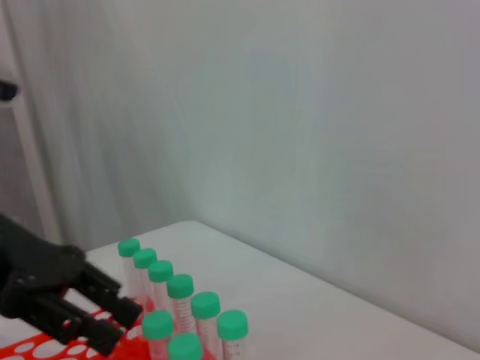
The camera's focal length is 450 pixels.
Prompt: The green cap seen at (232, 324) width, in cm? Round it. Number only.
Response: 2

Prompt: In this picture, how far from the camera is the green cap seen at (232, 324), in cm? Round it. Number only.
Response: 29

